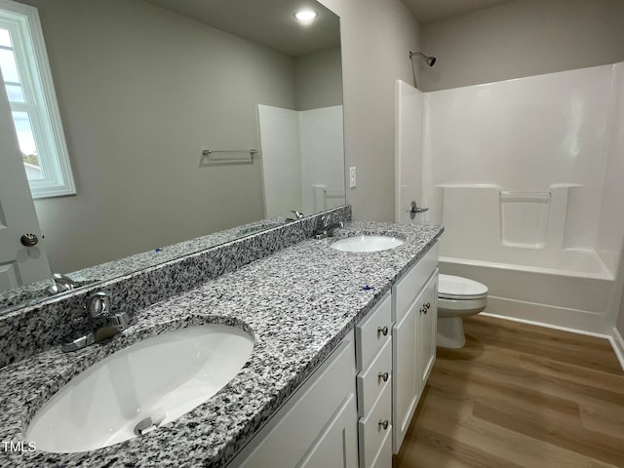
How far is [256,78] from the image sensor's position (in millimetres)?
1326

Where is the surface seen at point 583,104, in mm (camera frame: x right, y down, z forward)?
(2003, -953, 2414)

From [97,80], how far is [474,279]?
8.74ft

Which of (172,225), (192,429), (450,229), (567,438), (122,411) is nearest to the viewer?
(192,429)

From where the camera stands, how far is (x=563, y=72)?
243 centimetres

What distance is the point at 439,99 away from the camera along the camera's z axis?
2.90 m

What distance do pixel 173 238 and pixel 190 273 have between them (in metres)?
0.12

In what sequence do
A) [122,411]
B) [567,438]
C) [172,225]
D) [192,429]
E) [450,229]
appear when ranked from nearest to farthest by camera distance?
[192,429]
[122,411]
[172,225]
[567,438]
[450,229]

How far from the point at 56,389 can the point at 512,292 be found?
108 inches

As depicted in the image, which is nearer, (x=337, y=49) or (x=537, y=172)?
(x=337, y=49)

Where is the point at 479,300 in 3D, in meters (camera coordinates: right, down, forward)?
(1.03, 0.41, 2.01)

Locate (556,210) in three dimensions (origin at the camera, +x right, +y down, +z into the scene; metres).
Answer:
(1.94, -0.19, 2.60)

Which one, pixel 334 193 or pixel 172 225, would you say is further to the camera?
pixel 334 193

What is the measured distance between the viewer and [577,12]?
2.30 metres

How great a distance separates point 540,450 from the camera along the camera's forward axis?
142 cm

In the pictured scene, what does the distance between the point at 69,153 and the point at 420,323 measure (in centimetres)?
143

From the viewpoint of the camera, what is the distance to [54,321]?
2.40ft

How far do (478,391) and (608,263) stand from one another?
140 cm

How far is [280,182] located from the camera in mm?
1490

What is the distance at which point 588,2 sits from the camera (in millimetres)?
2254

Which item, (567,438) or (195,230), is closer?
(195,230)

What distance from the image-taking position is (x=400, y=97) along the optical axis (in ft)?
7.82

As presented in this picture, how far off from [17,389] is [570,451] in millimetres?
1955
